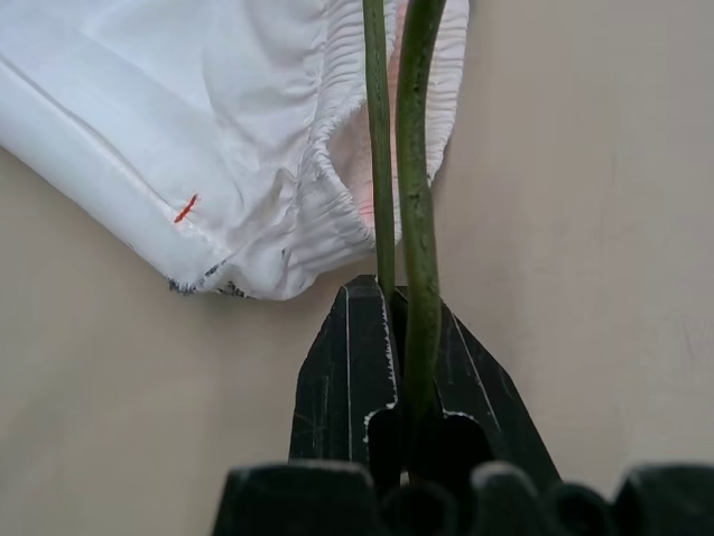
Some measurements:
Q: Between point x=619, y=179 and point x=359, y=218, what's closest to the camera?
A: point x=359, y=218
Q: How far off is point x=291, y=83 from whoever took this picture in cm? Just the number.
A: 13.7
Q: Compare the depth of point x=228, y=25 and point x=156, y=187. Which is farther?
A: point x=228, y=25
Q: What is the distance between the camera and point x=559, y=316 in cm? Just the number.
A: 14.4
Q: Tell me the distance from the viewpoint to point x=138, y=302. Measure in cm. Just the number.
A: 13.4
